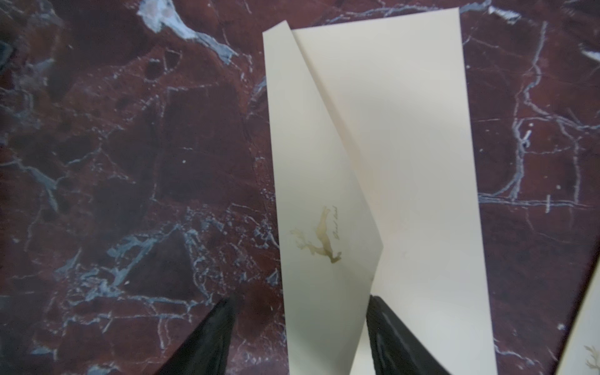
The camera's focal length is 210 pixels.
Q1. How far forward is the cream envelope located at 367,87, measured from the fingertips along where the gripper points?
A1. 67 millimetres

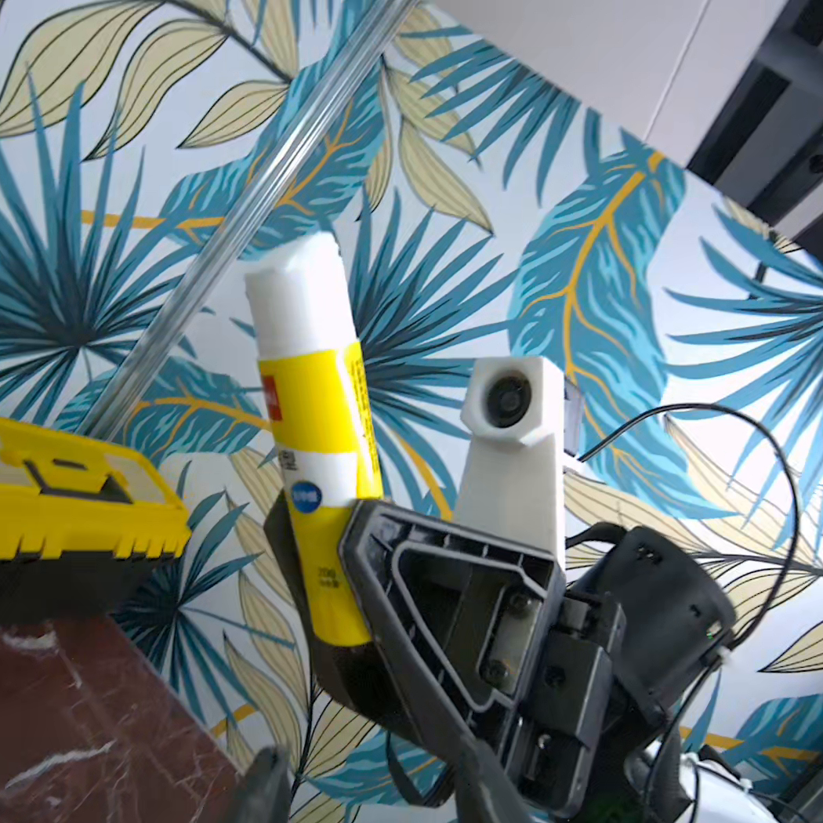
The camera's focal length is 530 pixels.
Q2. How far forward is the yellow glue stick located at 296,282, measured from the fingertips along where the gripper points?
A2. 56 millimetres

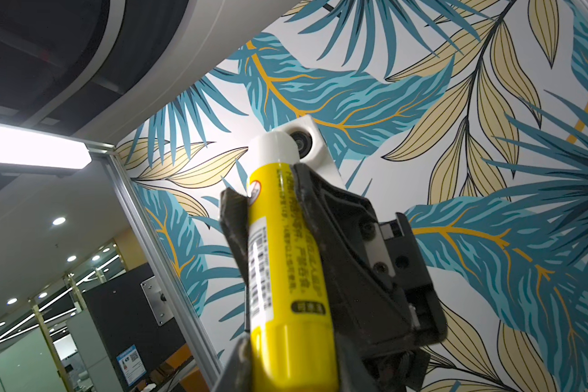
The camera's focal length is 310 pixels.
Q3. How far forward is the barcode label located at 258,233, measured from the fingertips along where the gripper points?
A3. 19 millimetres

